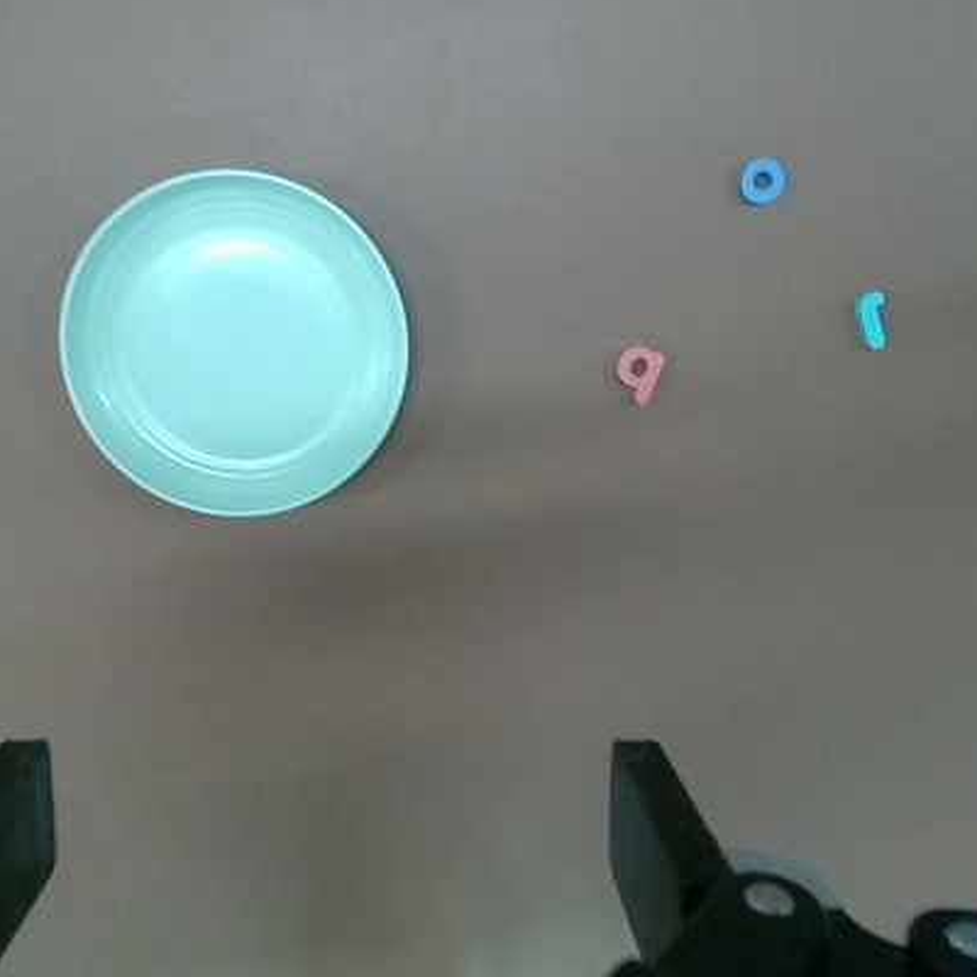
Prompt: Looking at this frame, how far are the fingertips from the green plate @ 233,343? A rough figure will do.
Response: 412 mm from the fingertips.

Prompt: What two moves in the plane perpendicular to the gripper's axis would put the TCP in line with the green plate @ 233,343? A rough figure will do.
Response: Move the gripper 84 mm left and 62 mm up.

